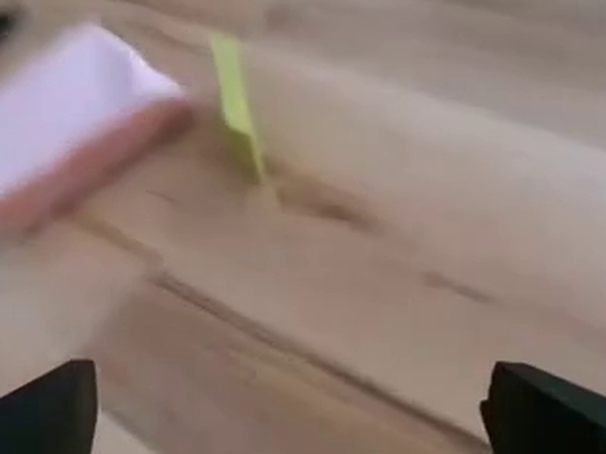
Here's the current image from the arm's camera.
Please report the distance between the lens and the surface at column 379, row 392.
14.7 centimeters
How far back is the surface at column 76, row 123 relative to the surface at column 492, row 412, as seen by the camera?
9.7 centimeters
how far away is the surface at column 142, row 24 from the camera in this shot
25.5 centimeters
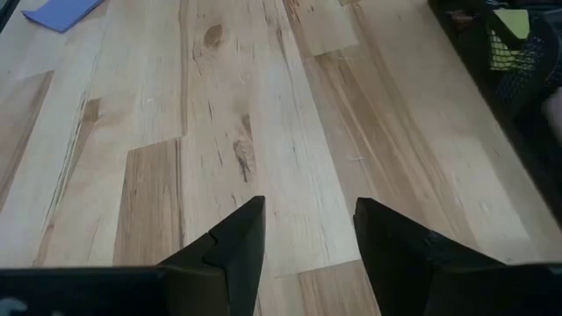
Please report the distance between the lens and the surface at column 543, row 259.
12.2 centimeters
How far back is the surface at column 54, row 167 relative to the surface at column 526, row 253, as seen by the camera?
7.9 centimeters
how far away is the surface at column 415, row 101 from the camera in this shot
17.4 centimeters
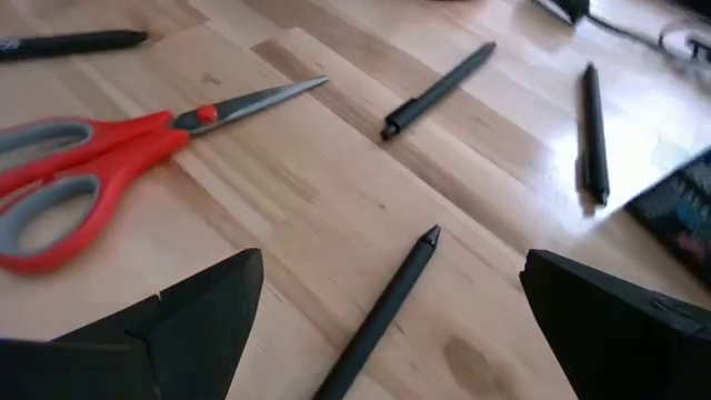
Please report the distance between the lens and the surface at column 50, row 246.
14.4 centimeters
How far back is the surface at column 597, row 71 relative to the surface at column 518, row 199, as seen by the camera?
8.0 centimeters
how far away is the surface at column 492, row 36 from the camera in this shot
30.2 centimeters
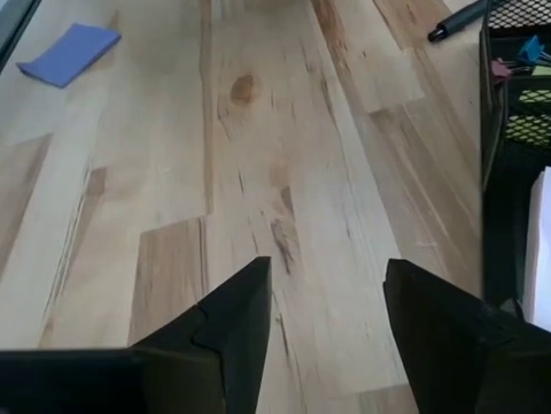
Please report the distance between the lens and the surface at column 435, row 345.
7.3 centimeters
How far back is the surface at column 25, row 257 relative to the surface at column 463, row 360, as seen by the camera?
16.7 centimeters
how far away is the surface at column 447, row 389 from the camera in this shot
7.0 centimeters
